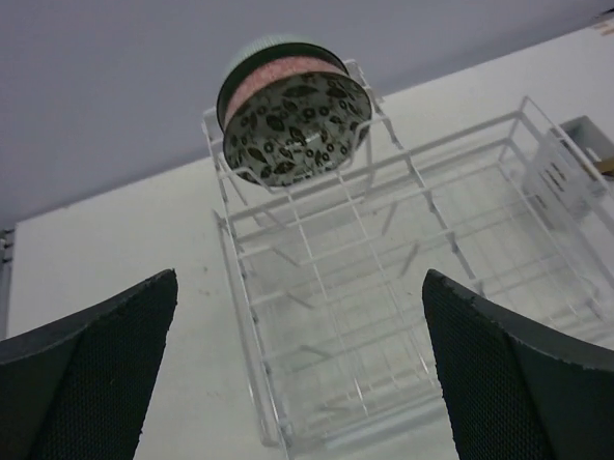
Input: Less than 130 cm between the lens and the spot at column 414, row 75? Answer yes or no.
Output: yes
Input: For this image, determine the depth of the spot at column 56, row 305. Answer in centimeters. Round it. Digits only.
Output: 61
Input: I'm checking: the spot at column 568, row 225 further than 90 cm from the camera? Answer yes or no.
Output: no
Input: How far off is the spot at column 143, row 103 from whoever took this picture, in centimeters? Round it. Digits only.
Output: 58
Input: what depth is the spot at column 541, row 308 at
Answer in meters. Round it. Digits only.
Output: 0.47
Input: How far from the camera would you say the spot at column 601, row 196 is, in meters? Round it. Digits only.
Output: 0.43
